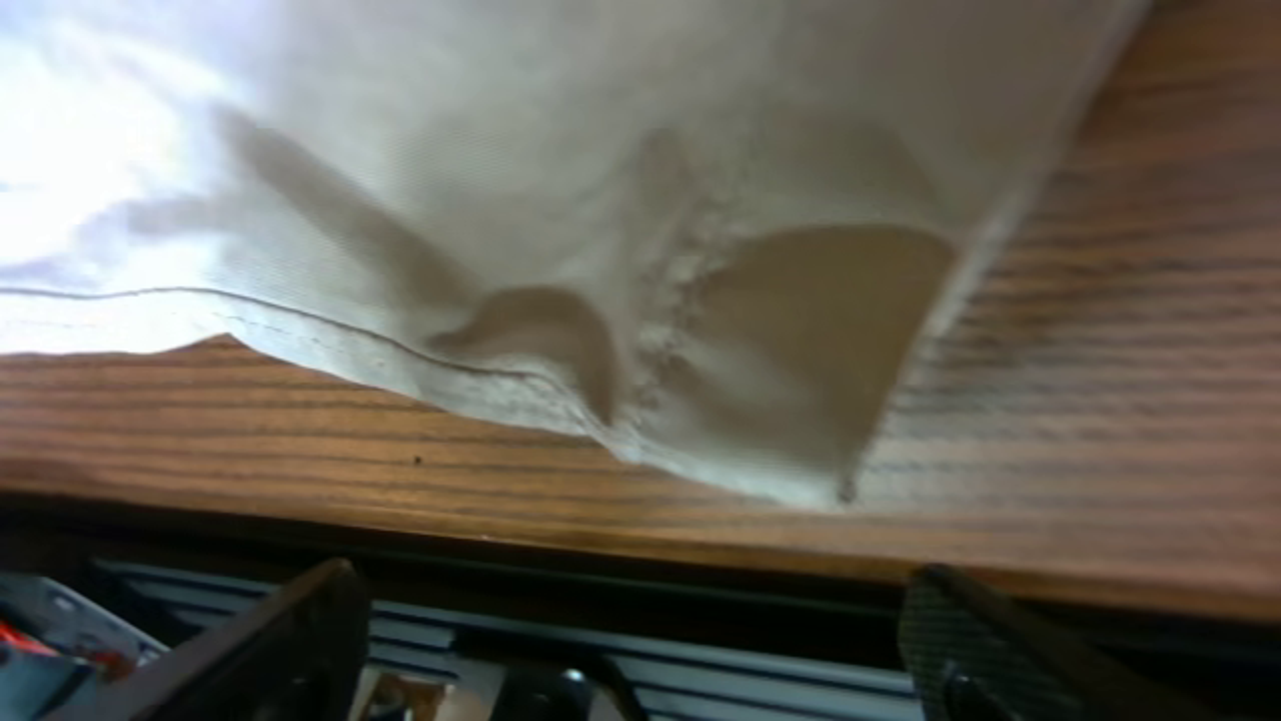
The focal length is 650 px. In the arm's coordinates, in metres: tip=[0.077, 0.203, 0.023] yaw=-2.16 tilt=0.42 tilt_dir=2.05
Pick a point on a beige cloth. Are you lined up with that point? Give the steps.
Beige cloth: pixel (597, 219)
Going straight down, the gripper lands at: (674, 418)
Gap right in the picture: about -0.012 m
Gap up in the picture: about 0.041 m
Picture right, in the arm's axes = (cos(yaw), sin(yaw)) = (cos(-2.16), sin(-2.16)) = (-0.556, -0.831)
Picture up, in the arm's axes = (-sin(yaw), cos(yaw)) = (0.831, -0.556)
Move = gap right * picture right + gap up * picture up = -0.012 * (-0.556, -0.831) + 0.041 * (0.831, -0.556) = (0.041, -0.013) m
Target = tip + move = (0.077, 0.203) + (0.041, -0.013) = (0.118, 0.190) m
Length of the move = sqrt(0.041^2 + (-0.013)^2) = 0.043 m
Lined up (within 0.02 m)? 0.043 >= 0.02, so no
